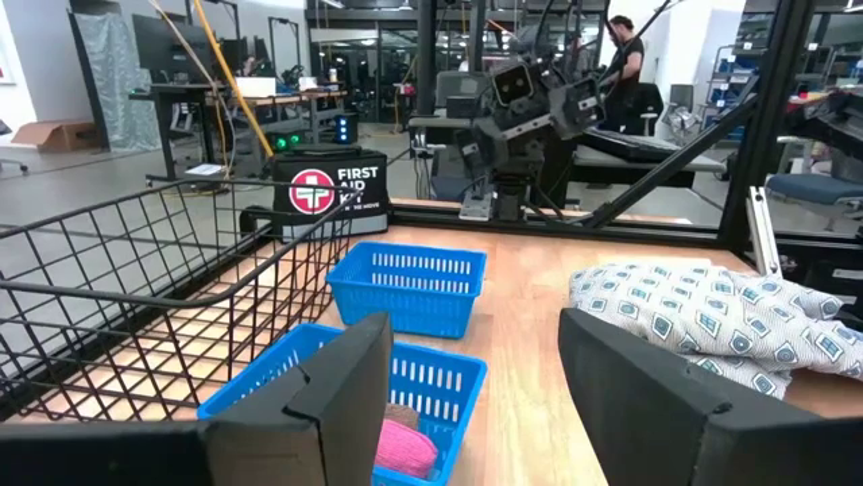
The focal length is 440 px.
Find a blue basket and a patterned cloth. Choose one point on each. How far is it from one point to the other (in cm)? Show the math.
Blue basket: at (426, 278), depth ≈ 50.6 cm
Patterned cloth: at (747, 324), depth ≈ 36.0 cm
Difference in the image plane ≈ 27.2 cm
Depth difference = 50.6 - 36.0 = 14.6 cm
Distance = √(difference in the image plane² + depth difference²) = √(27.2² + 14.6²) = 30.9 cm
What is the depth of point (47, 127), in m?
3.606
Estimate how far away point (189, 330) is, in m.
0.433
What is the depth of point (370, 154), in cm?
66.5
